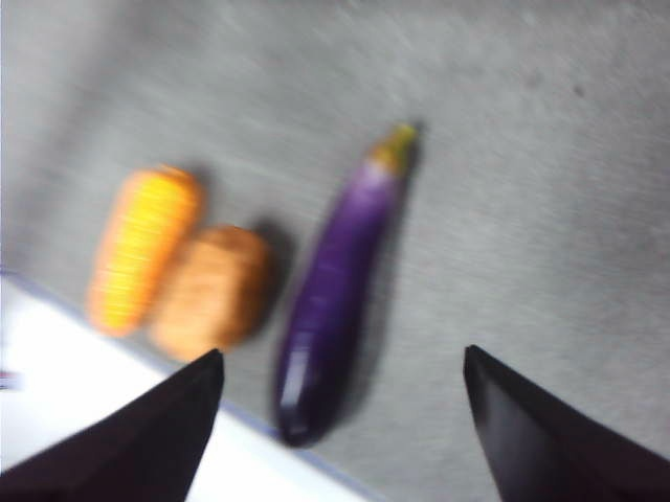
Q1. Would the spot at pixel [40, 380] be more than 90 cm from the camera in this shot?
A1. No.

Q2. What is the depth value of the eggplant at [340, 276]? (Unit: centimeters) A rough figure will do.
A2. Approximately 27 cm.

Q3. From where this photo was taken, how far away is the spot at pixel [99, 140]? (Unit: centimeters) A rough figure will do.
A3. Approximately 45 cm.

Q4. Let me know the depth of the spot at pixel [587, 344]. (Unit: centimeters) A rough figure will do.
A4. Approximately 24 cm.

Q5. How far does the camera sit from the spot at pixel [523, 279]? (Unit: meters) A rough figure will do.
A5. It's 0.26 m away.

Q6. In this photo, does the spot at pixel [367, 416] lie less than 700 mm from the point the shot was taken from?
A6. Yes.

